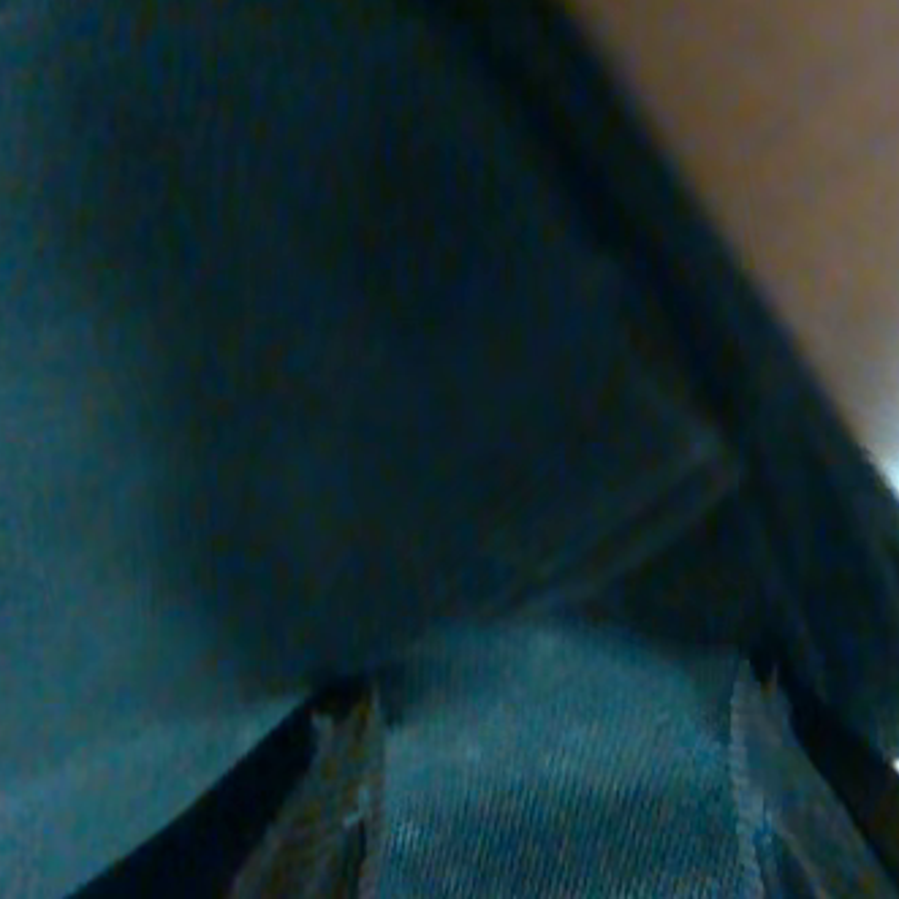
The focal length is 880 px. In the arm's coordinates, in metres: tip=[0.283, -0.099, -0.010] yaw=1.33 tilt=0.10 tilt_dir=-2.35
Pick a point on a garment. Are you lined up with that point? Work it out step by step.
Garment: at (248, 365)
Going straight down, the gripper lands at: (557, 712)
Gap right in the image ≈ -0.031 m
Gap up in the image ≈ 0.040 m
Image right, in the arm's axes = (cos(yaw), sin(yaw)) = (cos(1.33), sin(1.33)) = (0.238, 0.971)
Image up, in the arm's axes = (-sin(yaw), cos(yaw)) = (-0.971, 0.238)
Move = gap right * image right + gap up * image up = -0.031 * (0.238, 0.971) + 0.040 * (-0.971, 0.238) = (-0.046, -0.021) m
New position = tip + move = (0.283, -0.099) + (-0.046, -0.021) = (0.237, -0.120) m
Length of the move = sqrt((-0.046)^2 + (-0.021)^2) = 0.051 m
Lined up (within 0.02 m)? 0.051 >= 0.02, so no
